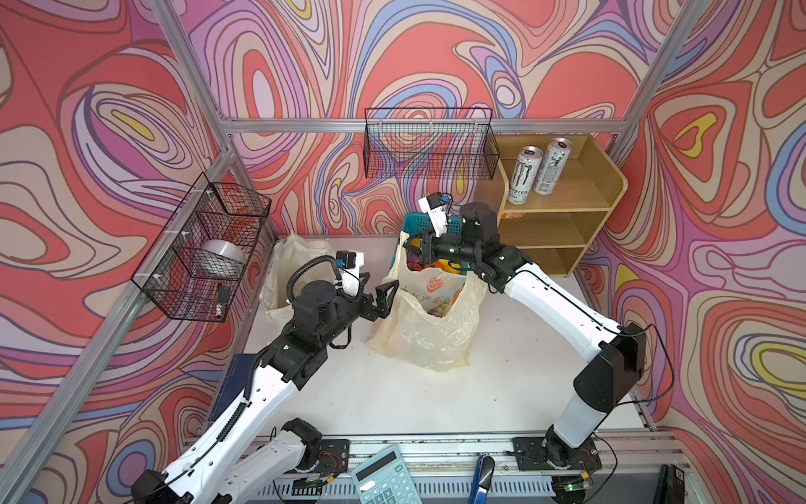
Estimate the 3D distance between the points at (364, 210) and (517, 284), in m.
0.78
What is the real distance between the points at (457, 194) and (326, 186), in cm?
48.4
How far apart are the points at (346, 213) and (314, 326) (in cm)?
76.0
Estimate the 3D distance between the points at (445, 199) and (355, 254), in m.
0.22
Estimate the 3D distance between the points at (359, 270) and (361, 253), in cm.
3.4
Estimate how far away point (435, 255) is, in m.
0.67
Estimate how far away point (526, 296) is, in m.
0.54
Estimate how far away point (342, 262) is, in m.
0.58
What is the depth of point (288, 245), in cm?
89.3
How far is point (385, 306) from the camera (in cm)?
61.4
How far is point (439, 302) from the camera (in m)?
0.95
